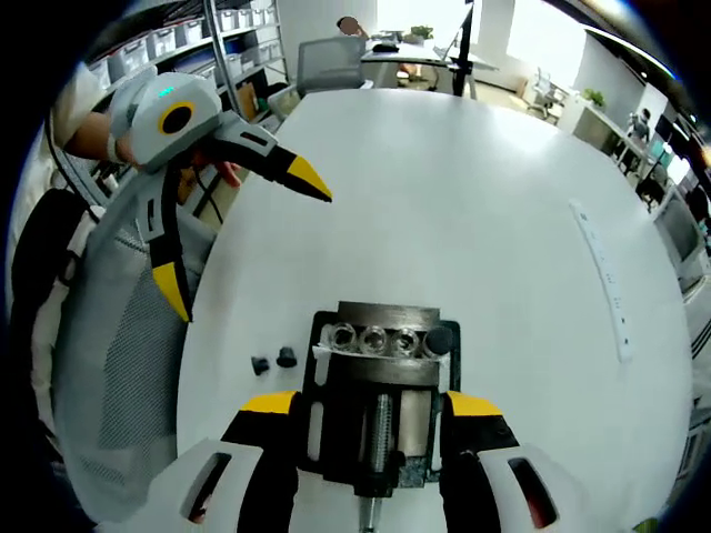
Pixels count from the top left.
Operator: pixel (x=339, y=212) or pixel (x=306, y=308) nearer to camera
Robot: pixel (x=306, y=308)
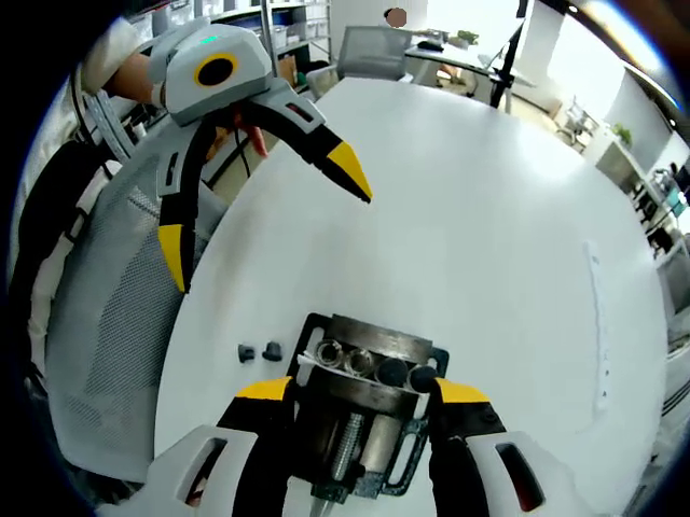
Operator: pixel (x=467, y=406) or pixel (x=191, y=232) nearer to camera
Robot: pixel (x=467, y=406)
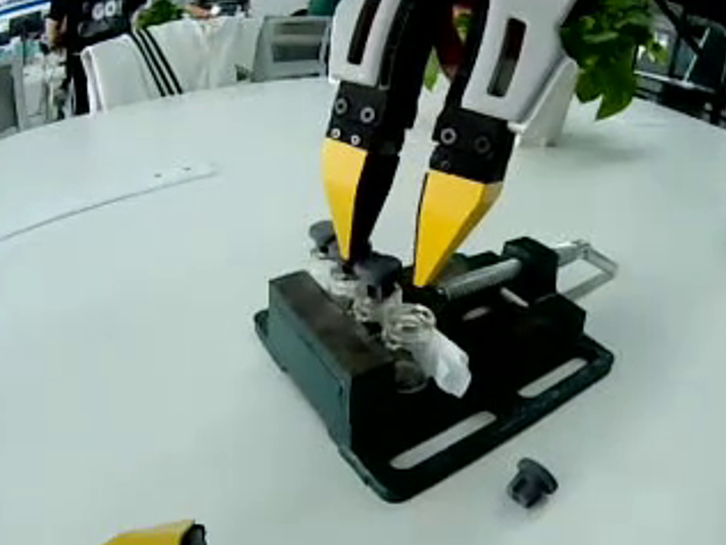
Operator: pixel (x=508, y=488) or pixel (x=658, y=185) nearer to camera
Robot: pixel (x=508, y=488)
